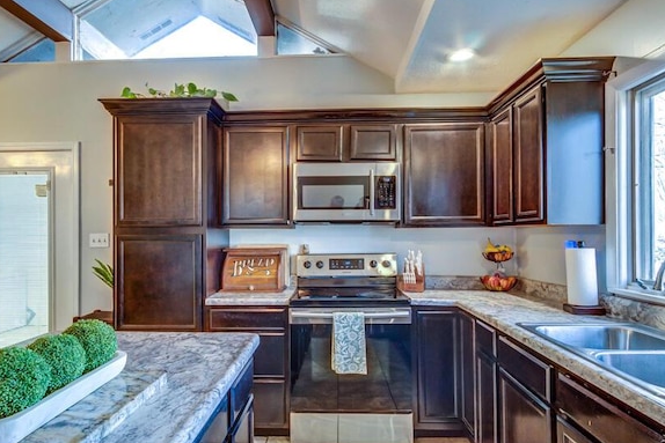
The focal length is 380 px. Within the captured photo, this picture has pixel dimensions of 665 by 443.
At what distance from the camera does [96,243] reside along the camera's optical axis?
10.0 ft

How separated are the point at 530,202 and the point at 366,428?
1674 millimetres

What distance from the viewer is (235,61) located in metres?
3.11

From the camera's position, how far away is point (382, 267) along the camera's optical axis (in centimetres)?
292

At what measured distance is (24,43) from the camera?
10.2 ft

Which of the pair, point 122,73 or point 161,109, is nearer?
point 161,109

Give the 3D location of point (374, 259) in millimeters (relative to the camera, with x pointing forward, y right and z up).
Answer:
(2914, 323, -294)

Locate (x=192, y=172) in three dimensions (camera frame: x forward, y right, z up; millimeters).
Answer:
(2463, -920, 320)

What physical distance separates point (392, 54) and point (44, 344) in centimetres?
261

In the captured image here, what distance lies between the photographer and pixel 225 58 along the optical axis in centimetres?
311

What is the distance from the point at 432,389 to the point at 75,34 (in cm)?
393

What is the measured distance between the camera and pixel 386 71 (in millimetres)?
2994

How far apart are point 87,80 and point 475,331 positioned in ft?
11.5

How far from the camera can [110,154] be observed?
3.07 meters

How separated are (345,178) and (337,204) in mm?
193

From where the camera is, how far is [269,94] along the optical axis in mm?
3094

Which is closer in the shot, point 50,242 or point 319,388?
point 319,388

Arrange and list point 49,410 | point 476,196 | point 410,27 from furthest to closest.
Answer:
point 476,196
point 410,27
point 49,410

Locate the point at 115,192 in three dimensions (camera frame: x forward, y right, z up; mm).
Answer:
(2458, -1435, 191)

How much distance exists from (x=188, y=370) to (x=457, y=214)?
217 cm

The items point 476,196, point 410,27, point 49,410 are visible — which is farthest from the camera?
point 476,196

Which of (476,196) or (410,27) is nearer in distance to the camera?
(410,27)

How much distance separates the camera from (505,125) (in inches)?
96.2
